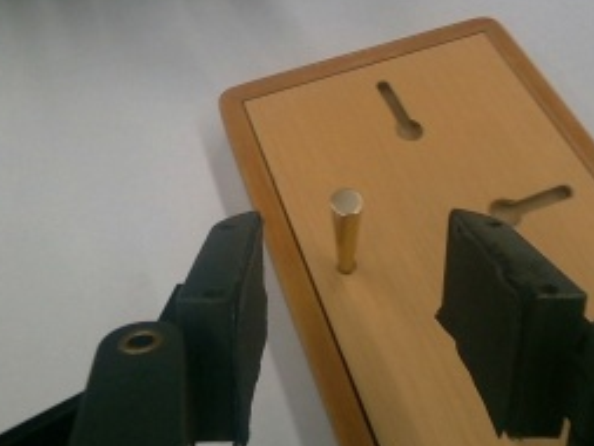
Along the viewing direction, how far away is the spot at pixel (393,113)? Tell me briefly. Estimated at 20.5 cm.
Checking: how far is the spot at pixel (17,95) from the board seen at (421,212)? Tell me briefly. Just about 18.3 cm.
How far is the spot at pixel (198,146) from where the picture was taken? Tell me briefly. Roughly 21.2 cm from the viewpoint.
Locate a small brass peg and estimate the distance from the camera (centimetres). (346,233), 15.3 cm
